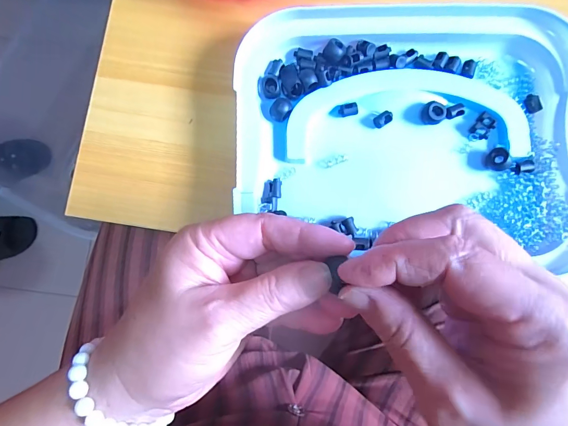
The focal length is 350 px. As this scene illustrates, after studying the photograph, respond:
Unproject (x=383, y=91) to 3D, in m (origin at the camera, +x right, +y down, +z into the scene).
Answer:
(0.080, -0.098, 0.285)

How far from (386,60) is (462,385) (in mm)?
245

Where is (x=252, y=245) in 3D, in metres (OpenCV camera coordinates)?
(-0.015, 0.016, 0.173)

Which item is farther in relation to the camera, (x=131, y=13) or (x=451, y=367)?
(x=131, y=13)

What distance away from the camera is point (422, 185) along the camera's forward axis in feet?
0.924

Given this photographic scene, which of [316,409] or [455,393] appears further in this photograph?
[316,409]

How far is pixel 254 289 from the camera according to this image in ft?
0.528

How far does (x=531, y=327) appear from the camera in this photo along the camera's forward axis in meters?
0.119

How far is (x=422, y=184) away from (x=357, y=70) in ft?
0.346

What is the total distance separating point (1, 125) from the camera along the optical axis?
0.802 metres

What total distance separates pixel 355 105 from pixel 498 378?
0.211 meters

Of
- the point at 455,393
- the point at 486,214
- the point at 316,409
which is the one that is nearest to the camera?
the point at 455,393

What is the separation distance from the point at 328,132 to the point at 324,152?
17 mm

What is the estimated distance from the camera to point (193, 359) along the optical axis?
0.500 feet

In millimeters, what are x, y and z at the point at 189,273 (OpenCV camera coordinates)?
(-45, 29, 169)

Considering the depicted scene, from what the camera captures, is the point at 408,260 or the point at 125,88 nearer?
the point at 408,260

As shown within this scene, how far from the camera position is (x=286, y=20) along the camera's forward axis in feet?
0.893

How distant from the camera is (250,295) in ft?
0.522

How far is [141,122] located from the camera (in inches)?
11.48

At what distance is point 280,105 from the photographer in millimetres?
277

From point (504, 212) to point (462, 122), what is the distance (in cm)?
7.8

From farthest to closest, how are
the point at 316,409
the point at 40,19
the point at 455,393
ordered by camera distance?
1. the point at 40,19
2. the point at 316,409
3. the point at 455,393

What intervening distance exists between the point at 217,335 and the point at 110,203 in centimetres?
17.5
